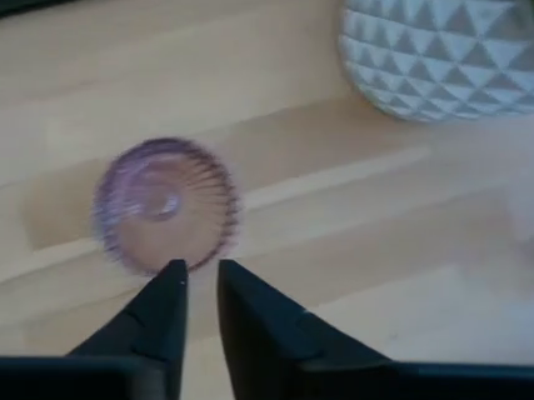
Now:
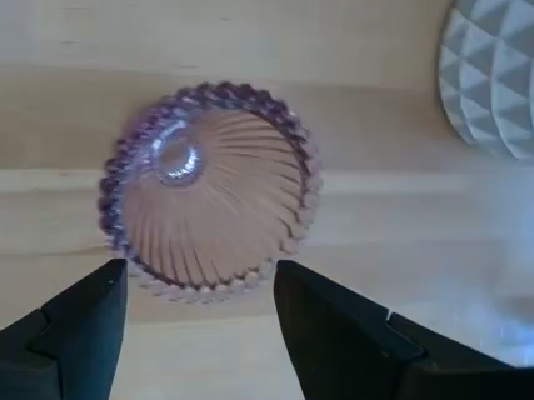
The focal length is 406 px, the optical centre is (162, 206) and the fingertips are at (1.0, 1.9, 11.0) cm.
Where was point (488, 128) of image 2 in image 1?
[402, 104]
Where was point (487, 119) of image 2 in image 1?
[395, 99]
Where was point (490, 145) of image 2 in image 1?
[415, 116]
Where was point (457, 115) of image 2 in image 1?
[379, 103]
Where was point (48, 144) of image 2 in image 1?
[78, 219]
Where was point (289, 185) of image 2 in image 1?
[220, 199]
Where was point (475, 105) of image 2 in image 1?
[384, 92]
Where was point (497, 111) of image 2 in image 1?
[396, 91]
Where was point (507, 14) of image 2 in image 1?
[363, 27]
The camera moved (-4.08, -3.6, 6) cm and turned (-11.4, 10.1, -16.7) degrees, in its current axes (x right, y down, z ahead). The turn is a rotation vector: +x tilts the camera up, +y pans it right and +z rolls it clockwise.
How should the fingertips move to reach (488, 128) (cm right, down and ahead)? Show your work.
In image 1: (402, 104)
Lens distortion: small
Corrected for the turn = (402, 104) rotated by (11.4, -10.1, 16.7) degrees = (353, 90)
Parallax in x = 353 − 488 = -135 px
Pixels from centre = 353 − 162 = 191 px
Depth = (focal length × move right − pixels from centre × move ahead) ÷ parallax = (406 × (-4.08) − 191 × 6) ÷ (-135) = (-1656.48 − 1146) ÷ (-135) = -2802.48 ÷ (-135) = 20.8 cm
Right of the camera ≈ 16.9 cm
Down from the camera ≈ -4.1 cm
From the fingertips = (right, down, depth) − fingertips = (16.9, -4.1, 20.8) − (1.0, 1.9, 11.0) = (15.9, -6.0, 9.8) cm
Would closing now pinch that exact spot? no
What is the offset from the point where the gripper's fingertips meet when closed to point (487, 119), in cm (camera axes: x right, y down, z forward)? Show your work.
In image 1: (395, 99)
Lens distortion: small
Corrected for the turn = (395, 99) rotated by (11.4, -10.1, 16.7) degrees = (349, 83)
Parallax in x = 349 − 487 = -138 px
Pixels from centre = 349 − 162 = 187 px
Depth = (focal length × move right − pixels from centre × move ahead) ÷ parallax = (406 × (-4.08) − 187 × 6) ÷ (-138) = (-1656.48 − 1122) ÷ (-138) = -2778.48 ÷ (-138) = 20.1 cm
Right of the camera ≈ 16.3 cm
Down from the camera ≈ -4.4 cm
From the fingertips = (right, down, depth) − fingertips = (16.3, -4.4, 20.1) − (1.0, 1.9, 11.0) = (15.3, -6.3, 9.1) cm
Would closing now pinch that exact spot? no
